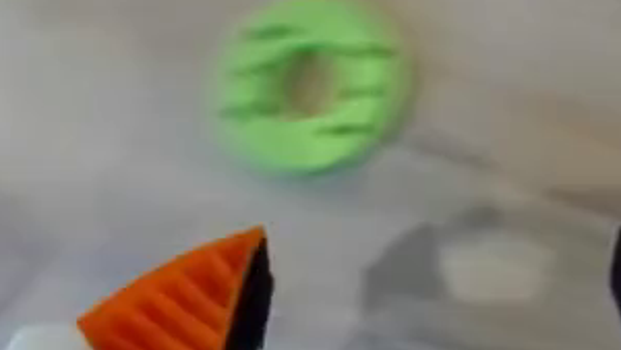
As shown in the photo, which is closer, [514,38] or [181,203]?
[514,38]

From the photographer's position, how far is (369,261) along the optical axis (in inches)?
15.34

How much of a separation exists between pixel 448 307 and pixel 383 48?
0.441 ft

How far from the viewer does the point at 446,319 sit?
1.246ft

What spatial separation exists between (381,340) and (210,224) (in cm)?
10.8

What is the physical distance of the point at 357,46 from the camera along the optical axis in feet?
1.24

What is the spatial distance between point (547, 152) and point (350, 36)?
0.11 m

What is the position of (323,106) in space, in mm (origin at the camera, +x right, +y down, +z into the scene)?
(8, -34, 387)

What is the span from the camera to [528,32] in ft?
1.24

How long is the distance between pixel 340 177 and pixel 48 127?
15.8 centimetres

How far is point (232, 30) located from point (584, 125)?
7.44 inches

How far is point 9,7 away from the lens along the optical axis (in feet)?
1.45

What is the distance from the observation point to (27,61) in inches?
17.17

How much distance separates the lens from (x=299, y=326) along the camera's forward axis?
0.40 metres

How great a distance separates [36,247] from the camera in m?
0.43

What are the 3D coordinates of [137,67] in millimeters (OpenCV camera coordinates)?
(-89, -56, 423)

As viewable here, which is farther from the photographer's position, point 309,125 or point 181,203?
point 181,203

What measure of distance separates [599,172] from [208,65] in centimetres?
21.1

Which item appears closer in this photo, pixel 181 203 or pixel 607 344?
pixel 607 344

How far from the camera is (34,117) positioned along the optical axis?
0.43 metres

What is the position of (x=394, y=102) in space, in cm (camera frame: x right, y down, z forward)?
(4.4, -3.7, 39.1)
